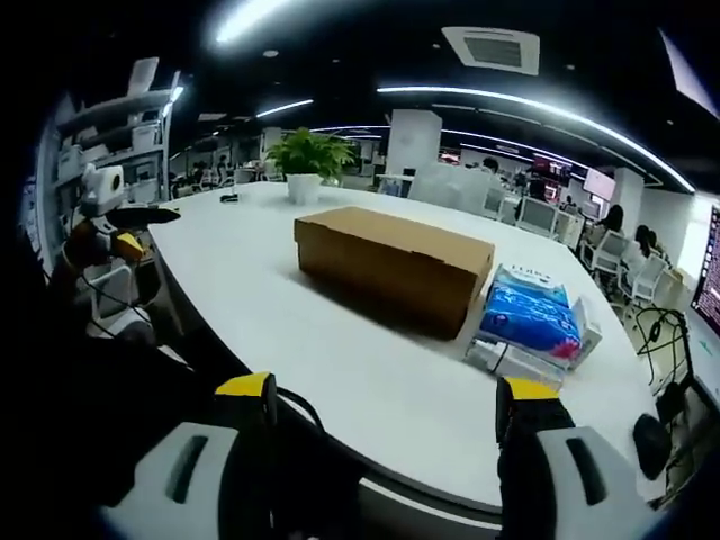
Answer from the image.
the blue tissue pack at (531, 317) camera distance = 0.23m
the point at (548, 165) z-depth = 2.44m
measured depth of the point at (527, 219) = 2.25m
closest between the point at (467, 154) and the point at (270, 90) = the point at (270, 90)
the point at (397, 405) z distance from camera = 0.19m
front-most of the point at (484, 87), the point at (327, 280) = the point at (327, 280)
